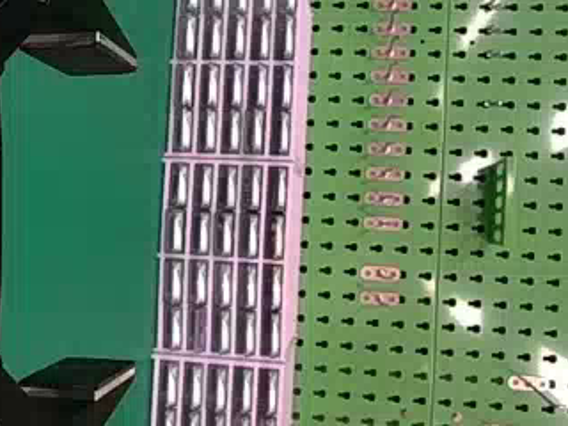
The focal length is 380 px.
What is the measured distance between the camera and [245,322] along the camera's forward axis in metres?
0.64

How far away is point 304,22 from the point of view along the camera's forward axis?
69.9 cm

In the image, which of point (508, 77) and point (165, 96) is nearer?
point (165, 96)

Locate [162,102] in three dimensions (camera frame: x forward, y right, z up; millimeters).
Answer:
(655, -199, 183)

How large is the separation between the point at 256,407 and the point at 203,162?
409mm

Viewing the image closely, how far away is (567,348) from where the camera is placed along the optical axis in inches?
26.56

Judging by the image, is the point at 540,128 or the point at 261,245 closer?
the point at 261,245

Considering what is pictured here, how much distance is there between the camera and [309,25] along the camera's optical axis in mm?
748

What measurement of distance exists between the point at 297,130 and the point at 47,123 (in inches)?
14.76

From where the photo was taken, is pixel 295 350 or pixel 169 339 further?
pixel 295 350

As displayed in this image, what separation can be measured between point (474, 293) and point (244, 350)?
447 mm

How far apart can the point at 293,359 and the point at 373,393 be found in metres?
0.18

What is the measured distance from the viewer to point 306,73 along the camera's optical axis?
0.73 m

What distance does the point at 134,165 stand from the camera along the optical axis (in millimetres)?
593

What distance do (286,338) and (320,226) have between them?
230 millimetres

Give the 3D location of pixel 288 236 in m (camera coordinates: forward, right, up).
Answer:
(0.643, 0.009, -0.040)

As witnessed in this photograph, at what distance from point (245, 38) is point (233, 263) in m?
0.38

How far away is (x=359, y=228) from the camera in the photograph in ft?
2.48

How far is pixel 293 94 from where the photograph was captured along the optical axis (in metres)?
0.64

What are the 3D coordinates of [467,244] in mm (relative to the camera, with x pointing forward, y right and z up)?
(718, 360, -61)

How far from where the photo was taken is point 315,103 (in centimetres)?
78.1
